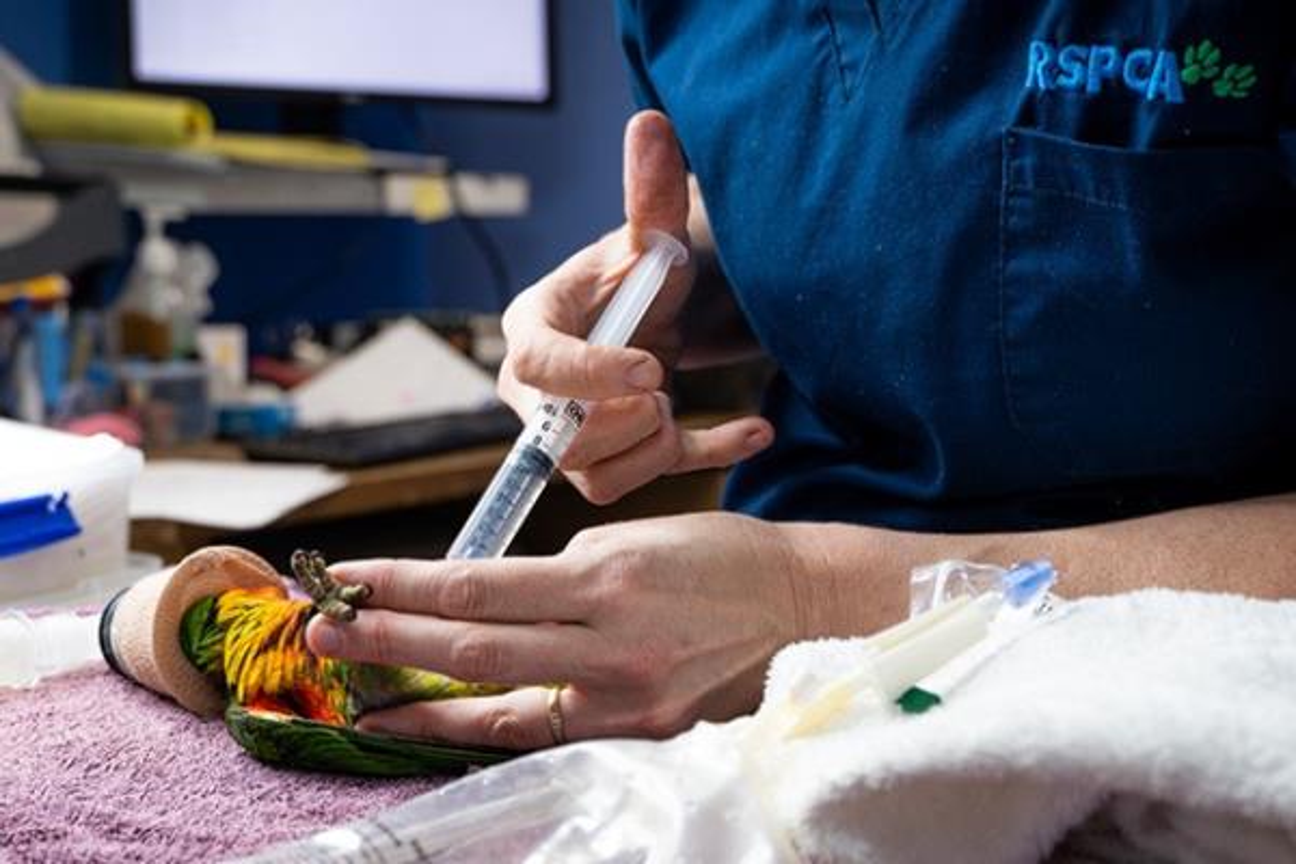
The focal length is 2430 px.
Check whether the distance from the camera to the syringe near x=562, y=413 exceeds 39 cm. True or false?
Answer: true
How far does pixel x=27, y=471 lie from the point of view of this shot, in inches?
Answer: 35.3 in
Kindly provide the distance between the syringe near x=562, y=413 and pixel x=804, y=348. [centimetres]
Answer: 11.1 cm
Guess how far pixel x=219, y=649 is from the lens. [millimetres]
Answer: 765 mm
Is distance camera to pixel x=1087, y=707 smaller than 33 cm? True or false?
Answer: false
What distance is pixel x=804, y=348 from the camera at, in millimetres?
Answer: 911 mm
